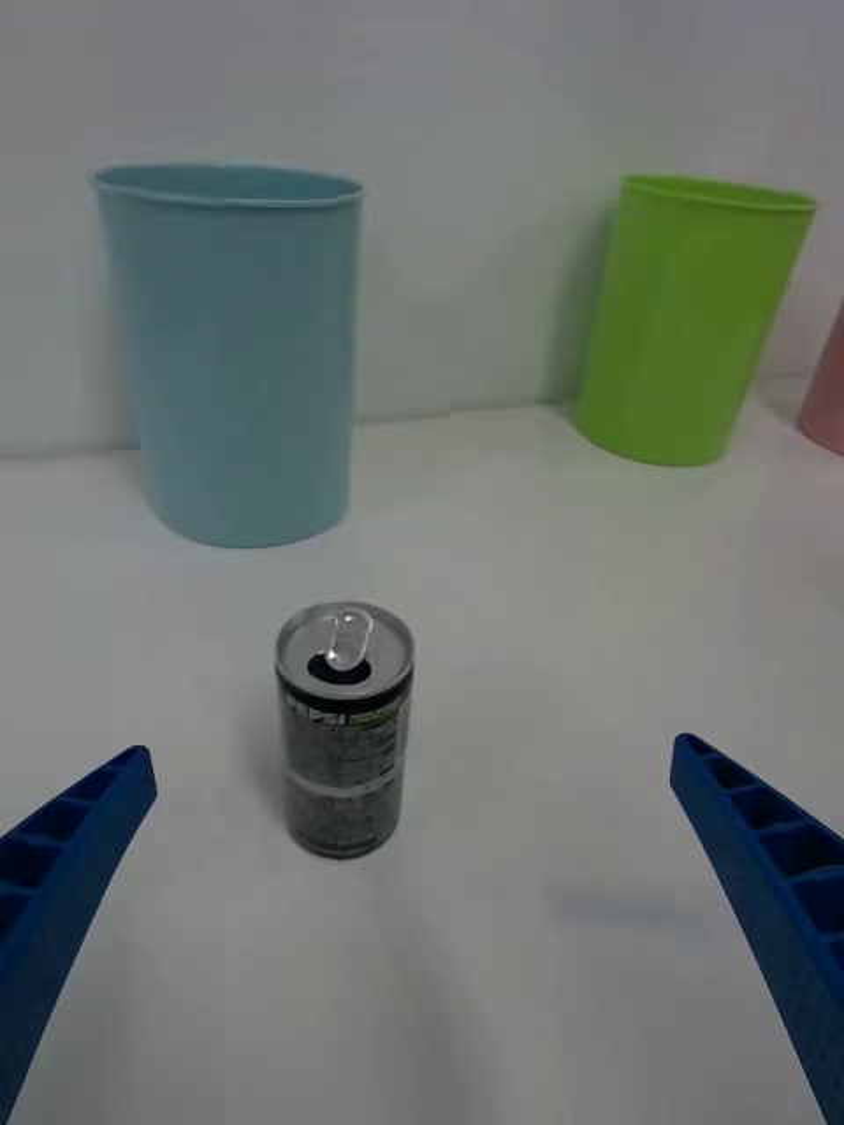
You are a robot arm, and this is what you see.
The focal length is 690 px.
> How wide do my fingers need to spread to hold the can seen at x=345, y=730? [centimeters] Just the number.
4.8
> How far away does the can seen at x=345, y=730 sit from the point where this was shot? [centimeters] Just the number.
24.4
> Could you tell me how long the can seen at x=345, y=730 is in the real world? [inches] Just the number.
4.2
